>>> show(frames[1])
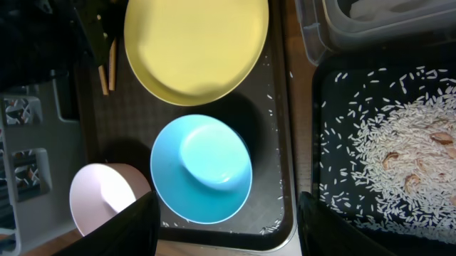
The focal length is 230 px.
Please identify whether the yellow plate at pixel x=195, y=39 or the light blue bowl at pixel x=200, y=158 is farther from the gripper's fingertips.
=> The yellow plate.
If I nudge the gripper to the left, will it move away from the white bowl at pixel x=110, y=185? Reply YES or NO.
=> NO.
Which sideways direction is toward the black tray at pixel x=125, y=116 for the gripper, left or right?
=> Left.
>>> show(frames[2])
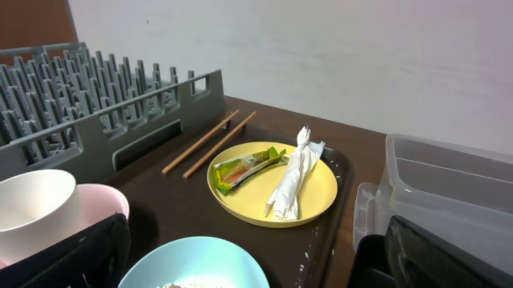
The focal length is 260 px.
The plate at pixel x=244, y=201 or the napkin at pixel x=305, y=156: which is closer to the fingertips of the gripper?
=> The plate.
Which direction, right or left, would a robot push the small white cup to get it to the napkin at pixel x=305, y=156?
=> Right.
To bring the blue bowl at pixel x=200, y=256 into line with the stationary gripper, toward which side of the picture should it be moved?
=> Right.
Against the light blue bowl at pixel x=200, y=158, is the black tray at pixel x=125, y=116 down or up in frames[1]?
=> Up.
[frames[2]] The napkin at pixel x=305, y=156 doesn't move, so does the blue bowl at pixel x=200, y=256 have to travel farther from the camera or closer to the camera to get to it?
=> Farther.
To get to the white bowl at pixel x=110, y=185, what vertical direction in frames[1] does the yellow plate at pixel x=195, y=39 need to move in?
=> Down.
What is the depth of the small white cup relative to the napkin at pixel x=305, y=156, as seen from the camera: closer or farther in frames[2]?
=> Closer.
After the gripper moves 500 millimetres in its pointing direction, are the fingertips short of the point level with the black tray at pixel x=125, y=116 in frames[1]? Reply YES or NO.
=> NO.
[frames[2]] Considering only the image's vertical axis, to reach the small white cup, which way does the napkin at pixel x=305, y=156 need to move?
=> Down.
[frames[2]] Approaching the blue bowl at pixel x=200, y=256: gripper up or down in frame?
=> Down.
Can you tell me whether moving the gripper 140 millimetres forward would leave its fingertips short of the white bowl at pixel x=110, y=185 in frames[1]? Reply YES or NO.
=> YES.
